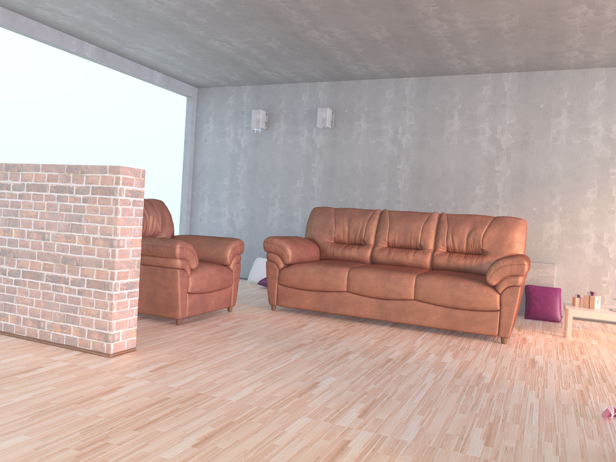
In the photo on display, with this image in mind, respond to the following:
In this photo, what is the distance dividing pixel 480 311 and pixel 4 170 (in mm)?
3379

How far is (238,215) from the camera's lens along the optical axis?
6853 millimetres

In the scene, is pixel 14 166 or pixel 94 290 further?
pixel 14 166

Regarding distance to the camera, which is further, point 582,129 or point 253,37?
point 582,129

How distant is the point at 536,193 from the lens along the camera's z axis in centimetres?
543

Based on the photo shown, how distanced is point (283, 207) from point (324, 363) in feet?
12.1

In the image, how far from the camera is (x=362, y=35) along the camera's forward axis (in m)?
4.71

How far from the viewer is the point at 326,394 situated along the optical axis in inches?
101

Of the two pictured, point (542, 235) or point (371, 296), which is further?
point (542, 235)

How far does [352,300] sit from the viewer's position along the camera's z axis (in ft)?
14.4

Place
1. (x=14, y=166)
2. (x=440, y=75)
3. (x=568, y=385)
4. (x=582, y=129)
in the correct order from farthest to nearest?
(x=440, y=75) > (x=582, y=129) > (x=14, y=166) > (x=568, y=385)

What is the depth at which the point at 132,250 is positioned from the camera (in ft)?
9.97

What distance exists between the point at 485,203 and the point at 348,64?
2052 millimetres

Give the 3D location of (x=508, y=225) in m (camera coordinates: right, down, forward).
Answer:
(1.73, -0.05, 4.62)

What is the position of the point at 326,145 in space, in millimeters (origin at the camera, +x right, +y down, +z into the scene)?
(226, -1015, 6361)

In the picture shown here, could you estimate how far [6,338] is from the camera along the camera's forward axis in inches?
126

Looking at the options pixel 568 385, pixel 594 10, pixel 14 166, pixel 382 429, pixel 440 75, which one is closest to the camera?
pixel 382 429

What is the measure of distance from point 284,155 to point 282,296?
2460 mm

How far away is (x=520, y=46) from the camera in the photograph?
4.72 metres

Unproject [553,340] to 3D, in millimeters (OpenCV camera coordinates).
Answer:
(1923, 856, 4184)

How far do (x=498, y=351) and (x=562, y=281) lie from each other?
2.07 m

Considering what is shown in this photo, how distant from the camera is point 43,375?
2566 millimetres

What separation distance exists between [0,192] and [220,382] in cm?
190
